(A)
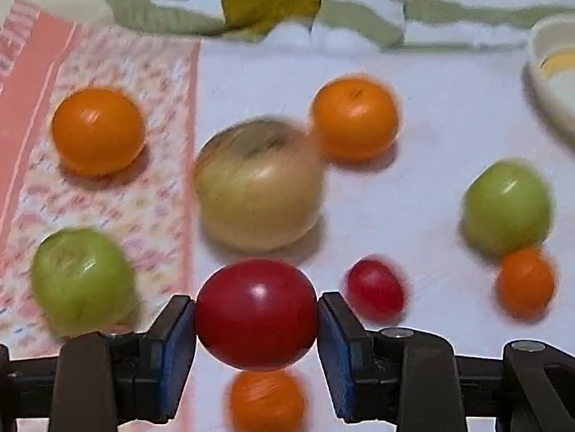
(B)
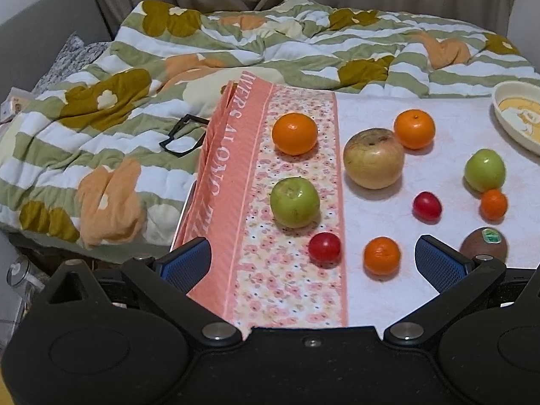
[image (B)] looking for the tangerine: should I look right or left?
Right
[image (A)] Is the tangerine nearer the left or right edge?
Left
